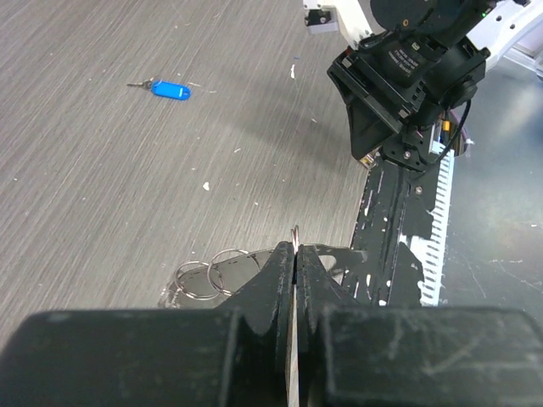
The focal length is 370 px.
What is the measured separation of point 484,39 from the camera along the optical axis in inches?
16.04

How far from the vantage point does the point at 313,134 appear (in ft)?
1.684

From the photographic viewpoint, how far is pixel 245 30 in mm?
568

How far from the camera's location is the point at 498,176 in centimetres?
55.2

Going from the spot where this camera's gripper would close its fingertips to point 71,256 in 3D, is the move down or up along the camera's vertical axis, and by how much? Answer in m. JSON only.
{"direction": "down", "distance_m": 0.035}

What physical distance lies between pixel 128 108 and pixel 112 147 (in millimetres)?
60

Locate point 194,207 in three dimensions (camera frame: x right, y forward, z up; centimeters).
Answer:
(-8.8, 43.4, -0.4)

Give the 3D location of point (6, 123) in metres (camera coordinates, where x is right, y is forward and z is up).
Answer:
(-0.296, 0.431, 0.090)

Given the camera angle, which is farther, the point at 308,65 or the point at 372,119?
the point at 308,65

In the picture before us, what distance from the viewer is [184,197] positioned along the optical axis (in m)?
0.437

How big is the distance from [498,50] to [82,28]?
0.527m

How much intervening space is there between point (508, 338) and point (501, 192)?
61.1 centimetres

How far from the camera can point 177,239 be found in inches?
16.36

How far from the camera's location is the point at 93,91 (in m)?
0.470

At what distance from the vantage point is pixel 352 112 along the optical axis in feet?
1.312

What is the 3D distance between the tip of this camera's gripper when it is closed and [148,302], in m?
0.282

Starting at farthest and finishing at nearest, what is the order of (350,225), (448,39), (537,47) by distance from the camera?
(537,47) > (350,225) > (448,39)

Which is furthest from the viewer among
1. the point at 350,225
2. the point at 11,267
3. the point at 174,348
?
the point at 350,225

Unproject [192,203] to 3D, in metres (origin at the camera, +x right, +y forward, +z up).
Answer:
(-0.091, 0.436, 0.001)

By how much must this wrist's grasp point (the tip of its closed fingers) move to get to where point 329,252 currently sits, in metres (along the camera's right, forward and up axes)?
(0.063, 0.296, -0.041)

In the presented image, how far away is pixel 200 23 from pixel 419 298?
19.50 inches

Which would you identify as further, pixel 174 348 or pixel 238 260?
pixel 238 260

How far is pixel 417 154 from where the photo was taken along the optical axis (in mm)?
524

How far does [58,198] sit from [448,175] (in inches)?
20.07

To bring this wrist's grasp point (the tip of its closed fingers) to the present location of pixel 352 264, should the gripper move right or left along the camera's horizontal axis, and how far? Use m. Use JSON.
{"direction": "right", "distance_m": 0.091}

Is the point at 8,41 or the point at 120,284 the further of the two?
the point at 8,41

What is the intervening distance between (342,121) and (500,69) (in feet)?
1.263
